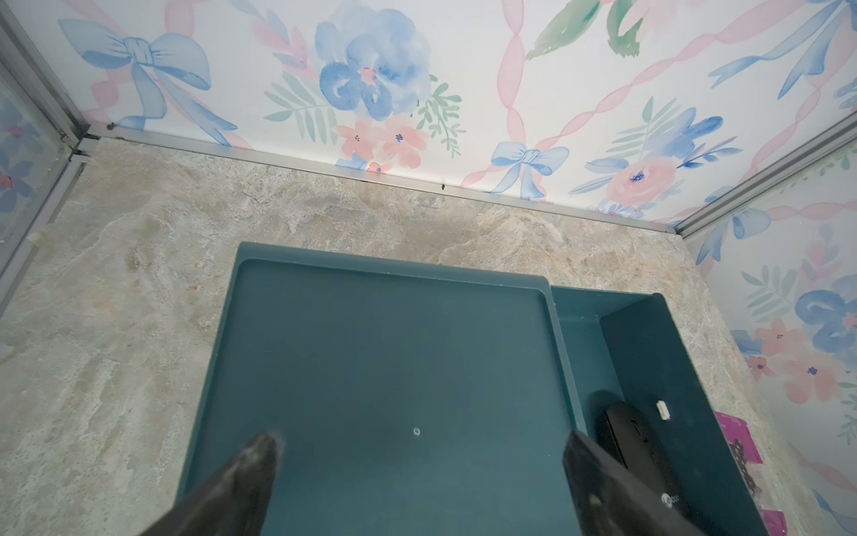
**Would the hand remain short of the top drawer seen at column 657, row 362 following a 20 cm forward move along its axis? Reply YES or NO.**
NO

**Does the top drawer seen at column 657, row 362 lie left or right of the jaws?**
right

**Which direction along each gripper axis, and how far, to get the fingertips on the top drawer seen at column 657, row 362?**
right by 21.0 cm, down by 9.9 cm and forward by 14.2 cm

